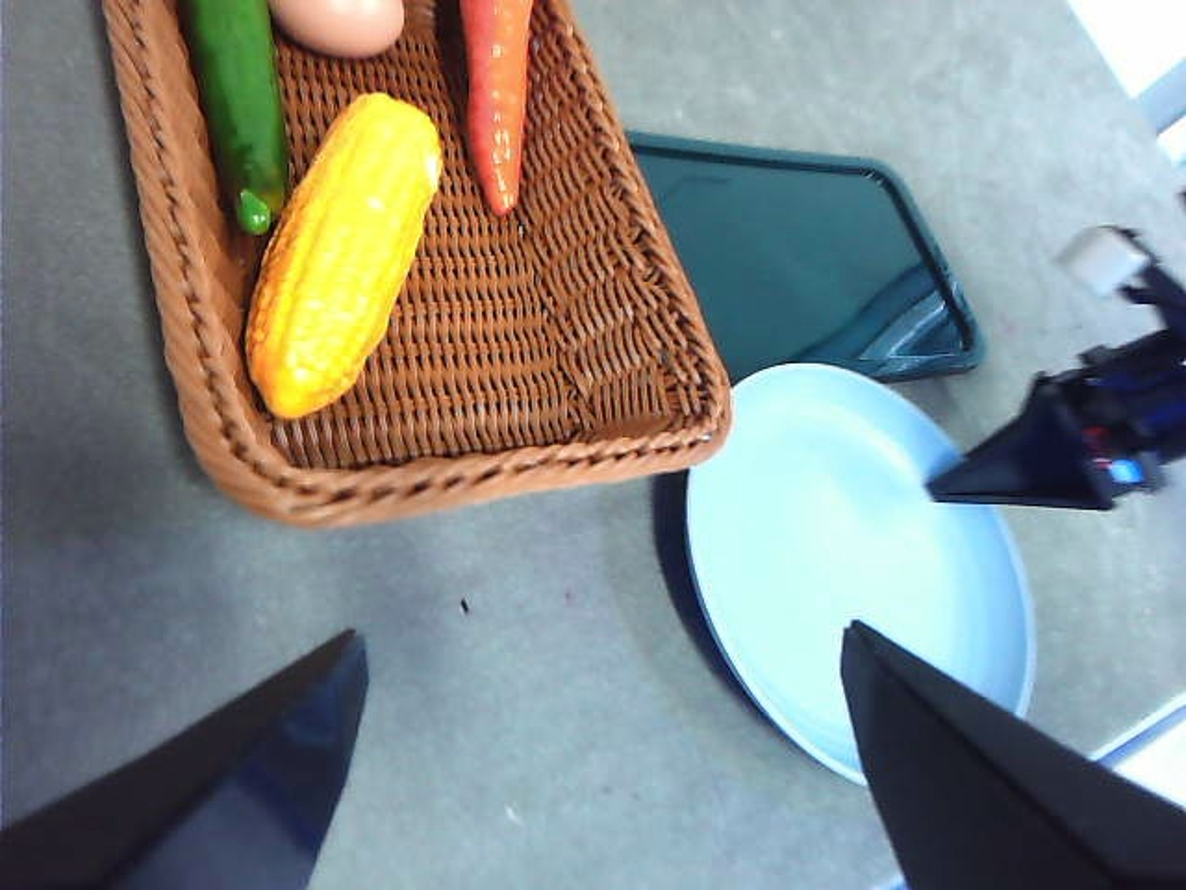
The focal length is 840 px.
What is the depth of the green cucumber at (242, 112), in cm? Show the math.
Physical size ≈ 2.8 cm
Edges: (206, 119), (283, 106)
Size in pixels = √((283 − 206)² + (119 − 106)²) = 78 px
Depth = focal length × physical size ÷ size in pixels = 840 × 2.8 ÷ 78 = 30.2 cm
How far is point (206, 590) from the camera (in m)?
0.27
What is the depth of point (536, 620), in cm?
32.4
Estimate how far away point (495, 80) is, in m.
0.37
